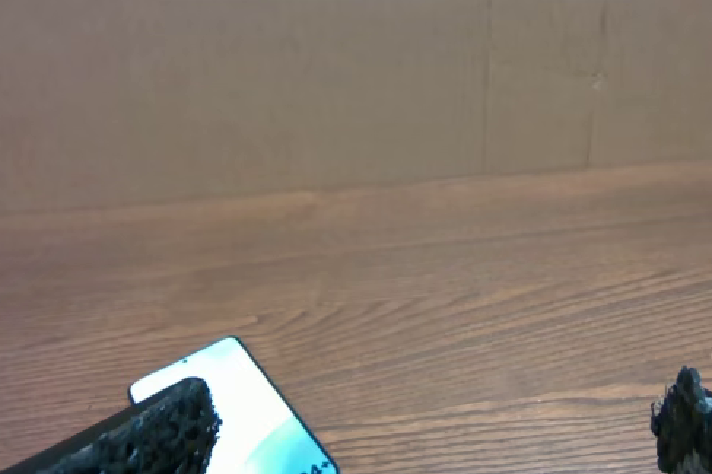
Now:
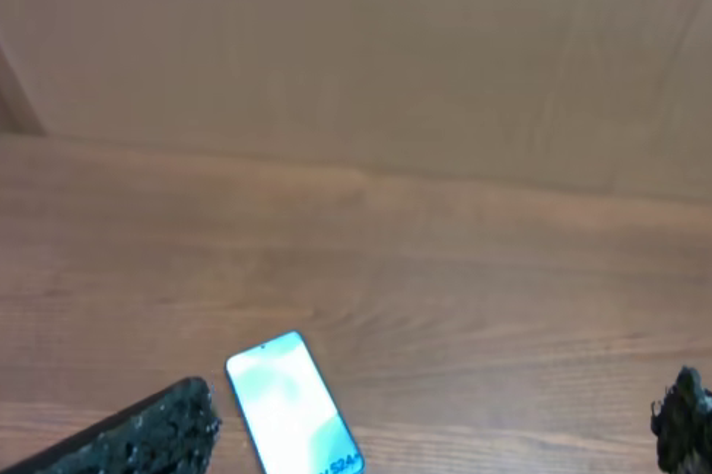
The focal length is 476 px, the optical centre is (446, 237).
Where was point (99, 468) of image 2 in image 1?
on the gripper
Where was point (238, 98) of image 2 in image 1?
[156, 129]
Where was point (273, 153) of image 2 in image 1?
[206, 192]
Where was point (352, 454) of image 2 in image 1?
[319, 463]
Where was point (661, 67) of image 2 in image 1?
[599, 11]
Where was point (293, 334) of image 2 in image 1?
[228, 340]
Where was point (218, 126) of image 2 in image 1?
[138, 168]
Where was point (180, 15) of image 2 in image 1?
[77, 38]
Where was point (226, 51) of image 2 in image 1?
[136, 73]
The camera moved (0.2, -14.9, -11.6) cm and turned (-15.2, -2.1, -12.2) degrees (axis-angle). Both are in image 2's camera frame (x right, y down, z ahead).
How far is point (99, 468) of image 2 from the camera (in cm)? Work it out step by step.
In image 1: it moves with the camera, so can't triangulate
Estimated depth ≈ 6.6 cm
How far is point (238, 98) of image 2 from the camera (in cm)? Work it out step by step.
In image 1: (156, 129)
Lens distortion: small
Corrected for the turn = (156, 129) rotated by (15.2, 2.1, 12.2) degrees = (192, -77)
Shift in y = -77 − 98 = -175 px
Pixels from centre = -77 − 237 = -314 px
Depth = (focal length × move down − pixels from centre × move ahead) ÷ shift = (476 × (-14.9) − (-314) × (-11.6)) ÷ (-175) = (-7092.4 − 3642.4) ÷ (-175) = -10734.8 ÷ (-175) = 61.3 cm
